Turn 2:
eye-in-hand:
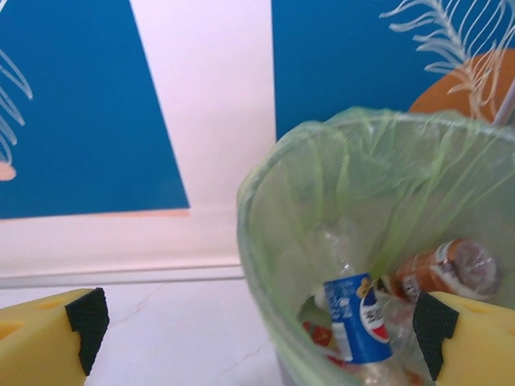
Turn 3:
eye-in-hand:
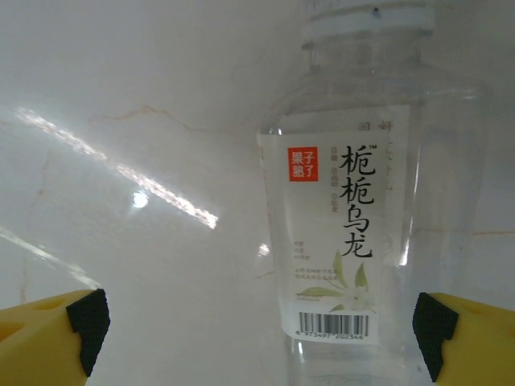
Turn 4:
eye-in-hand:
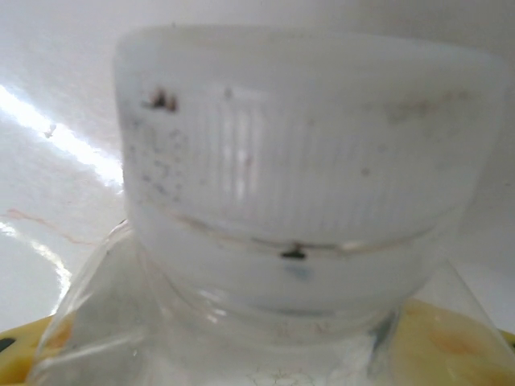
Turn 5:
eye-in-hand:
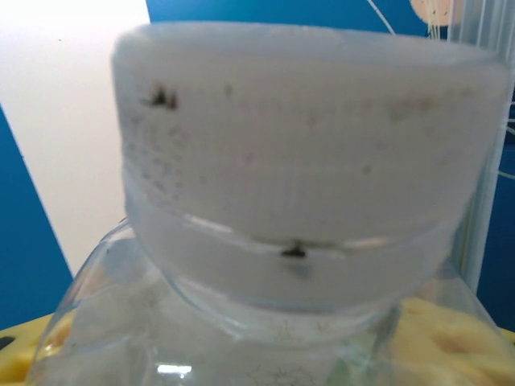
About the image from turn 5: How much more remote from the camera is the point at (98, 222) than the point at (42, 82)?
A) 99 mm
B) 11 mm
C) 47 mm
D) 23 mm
C
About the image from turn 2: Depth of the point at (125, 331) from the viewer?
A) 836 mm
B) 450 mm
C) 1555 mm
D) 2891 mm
B
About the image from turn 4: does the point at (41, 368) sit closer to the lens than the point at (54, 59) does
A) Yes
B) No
A
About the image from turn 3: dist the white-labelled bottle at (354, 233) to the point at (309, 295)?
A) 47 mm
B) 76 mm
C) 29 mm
C
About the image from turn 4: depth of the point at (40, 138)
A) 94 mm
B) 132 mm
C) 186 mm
A
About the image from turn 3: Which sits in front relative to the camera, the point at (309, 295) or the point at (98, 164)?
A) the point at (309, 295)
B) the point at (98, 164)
A
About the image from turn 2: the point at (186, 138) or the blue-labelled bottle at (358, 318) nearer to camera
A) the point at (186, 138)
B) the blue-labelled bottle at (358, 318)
B
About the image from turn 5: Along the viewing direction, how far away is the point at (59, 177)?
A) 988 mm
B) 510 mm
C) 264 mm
C
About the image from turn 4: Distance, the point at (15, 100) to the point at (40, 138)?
12 mm.
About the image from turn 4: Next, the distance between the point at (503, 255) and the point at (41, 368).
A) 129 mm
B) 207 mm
A
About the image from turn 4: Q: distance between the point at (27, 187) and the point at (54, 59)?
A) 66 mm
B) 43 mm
B
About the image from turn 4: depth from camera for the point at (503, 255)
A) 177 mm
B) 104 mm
B
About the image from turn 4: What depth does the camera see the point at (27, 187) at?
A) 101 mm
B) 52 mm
A
